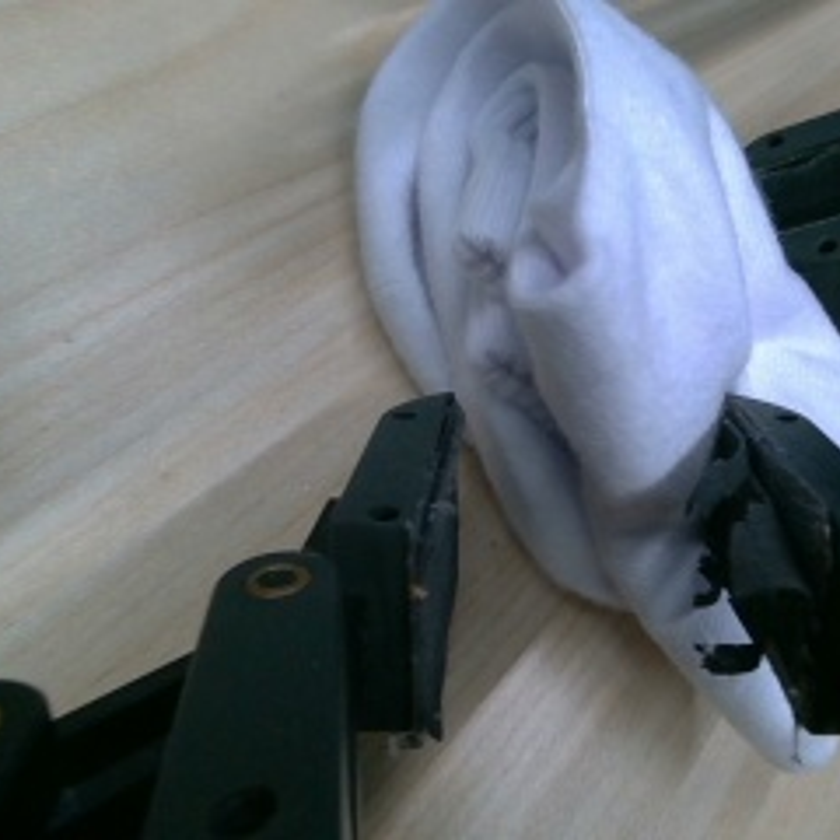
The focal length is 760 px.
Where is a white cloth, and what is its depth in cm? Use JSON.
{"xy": [589, 299], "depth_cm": 7.7}
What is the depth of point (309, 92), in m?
0.129
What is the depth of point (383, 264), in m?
0.111
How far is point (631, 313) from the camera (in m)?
0.079
